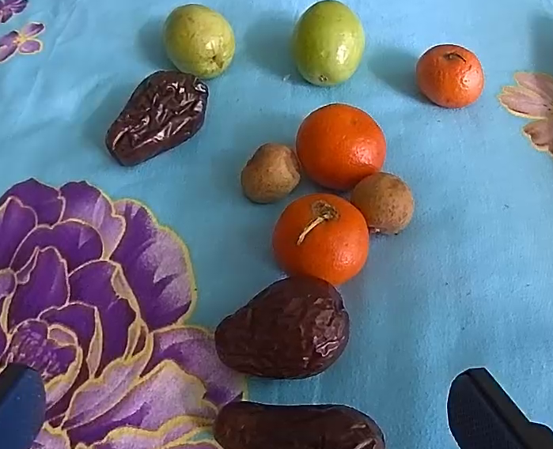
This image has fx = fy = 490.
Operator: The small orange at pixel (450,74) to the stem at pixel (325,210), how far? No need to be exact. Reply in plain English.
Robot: As the crow flies, the small orange at pixel (450,74) to the stem at pixel (325,210) is 111 mm.
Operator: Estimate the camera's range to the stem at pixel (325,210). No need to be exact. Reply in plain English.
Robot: From the viewpoint of this photo, the stem at pixel (325,210) is 175 mm away.
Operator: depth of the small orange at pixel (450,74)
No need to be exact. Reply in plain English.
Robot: In camera coordinates, the small orange at pixel (450,74) has a depth of 225 mm.
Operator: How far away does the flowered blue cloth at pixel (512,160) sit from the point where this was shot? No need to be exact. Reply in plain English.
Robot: The camera sees the flowered blue cloth at pixel (512,160) at a depth of 221 mm.
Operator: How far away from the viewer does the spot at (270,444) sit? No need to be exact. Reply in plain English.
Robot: The distance from the camera to the spot at (270,444) is 135 mm.
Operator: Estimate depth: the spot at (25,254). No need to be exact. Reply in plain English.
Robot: The estimated depth of the spot at (25,254) from the camera is 190 mm.
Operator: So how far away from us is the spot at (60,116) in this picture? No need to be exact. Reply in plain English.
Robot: From the lens, the spot at (60,116) is about 242 mm away.
